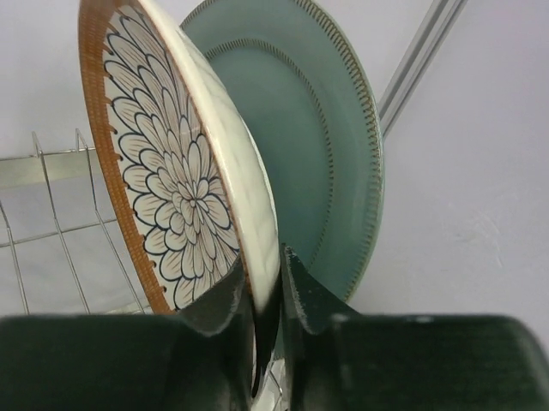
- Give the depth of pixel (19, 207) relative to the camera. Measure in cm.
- 31.9cm
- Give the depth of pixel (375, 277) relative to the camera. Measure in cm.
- 65.2cm
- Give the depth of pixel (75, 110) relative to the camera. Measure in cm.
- 27.9cm
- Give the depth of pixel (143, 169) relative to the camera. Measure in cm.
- 22.9cm
